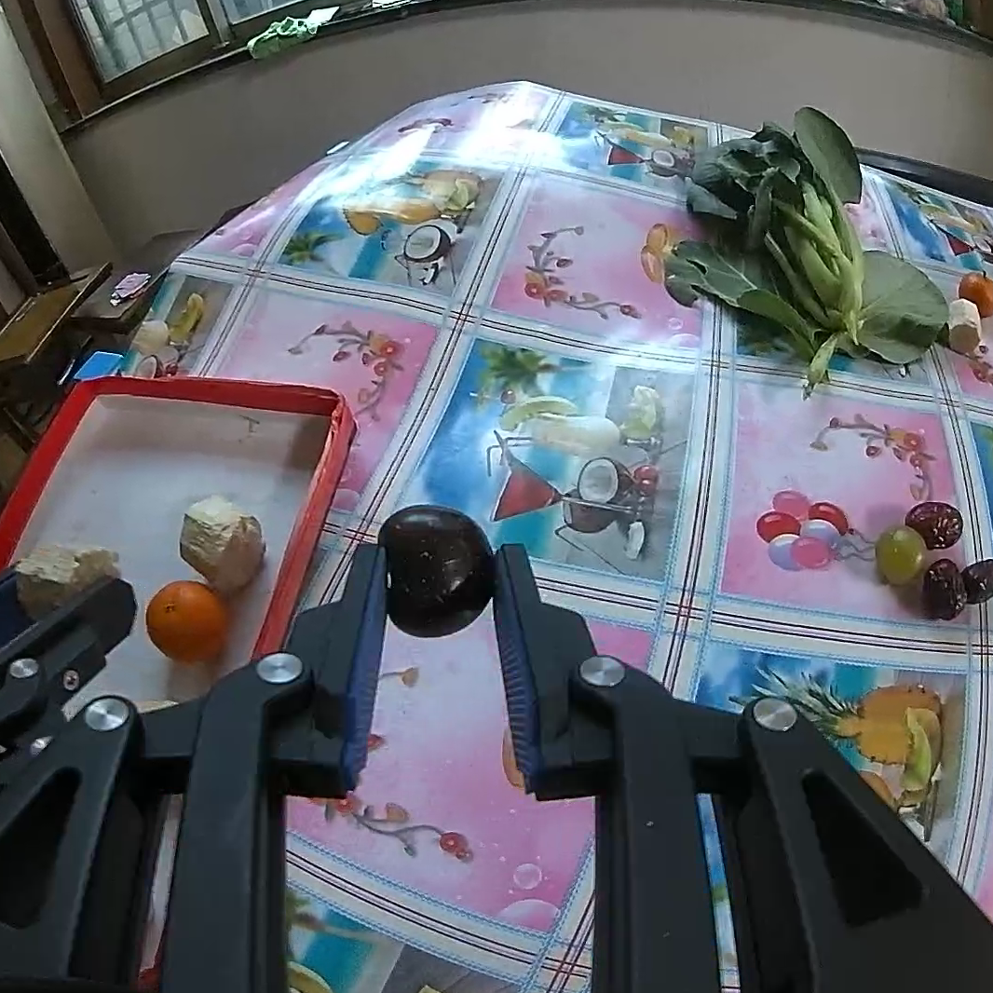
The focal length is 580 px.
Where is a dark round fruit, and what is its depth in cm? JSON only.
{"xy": [440, 560], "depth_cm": 10.8}
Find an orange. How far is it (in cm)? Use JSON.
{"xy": [186, 614], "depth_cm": 20.0}
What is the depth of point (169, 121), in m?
1.334
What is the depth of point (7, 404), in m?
1.248
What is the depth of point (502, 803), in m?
0.161
